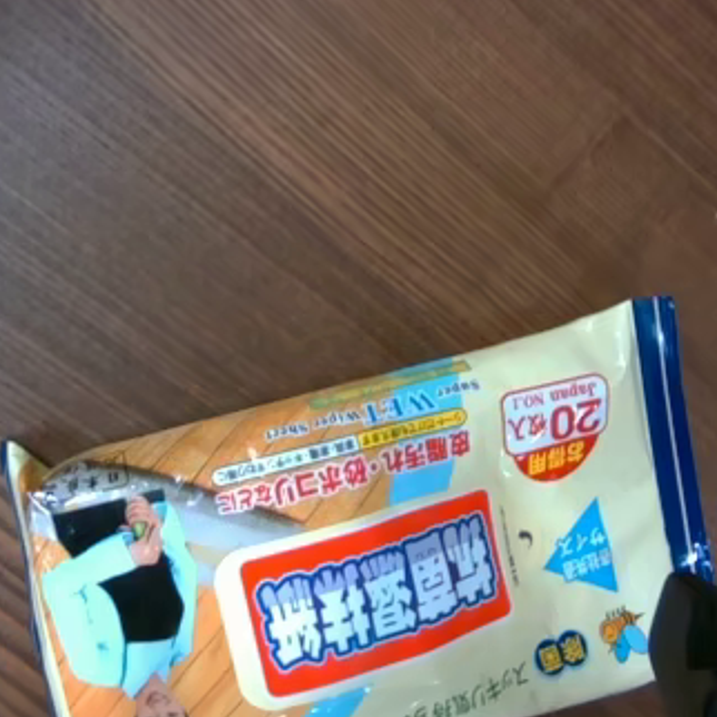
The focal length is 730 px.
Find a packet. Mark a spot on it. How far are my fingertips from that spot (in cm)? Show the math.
Where the fingertips would meet: at (286, 616), depth ≈ 9.5 cm
Packet: at (348, 568), depth ≈ 21.4 cm
Ahead = object depth - fingertip depth = 21.4 - 9.5 = 11.9 cm
Right of the fingertips ≈ 1.7 cm
Down from the fingertips ≈ 2.8 cm
Total distance = √(ahead² + right² + down²) = √(11.9² + 1.7² + 2.8²) = 12.3 cm
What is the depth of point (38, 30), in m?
0.222
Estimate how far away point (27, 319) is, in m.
0.228
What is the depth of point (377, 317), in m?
0.247
